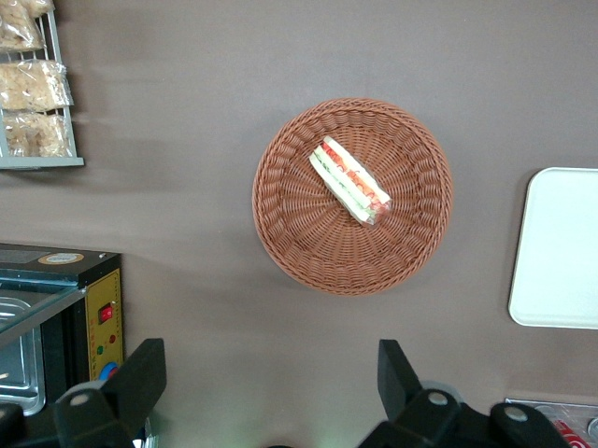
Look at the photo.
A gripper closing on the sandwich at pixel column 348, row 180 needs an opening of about 53 millimeters.
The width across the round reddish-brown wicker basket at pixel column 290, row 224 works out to 291 millimeters.
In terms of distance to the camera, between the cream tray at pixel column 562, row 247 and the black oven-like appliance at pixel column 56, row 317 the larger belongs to the cream tray.
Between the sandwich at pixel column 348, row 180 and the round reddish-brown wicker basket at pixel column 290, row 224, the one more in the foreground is the sandwich.
